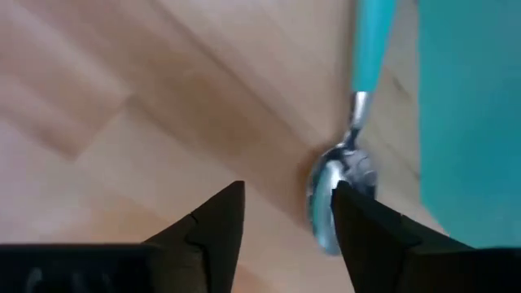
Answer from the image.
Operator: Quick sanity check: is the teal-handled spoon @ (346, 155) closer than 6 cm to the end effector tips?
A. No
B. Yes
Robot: B
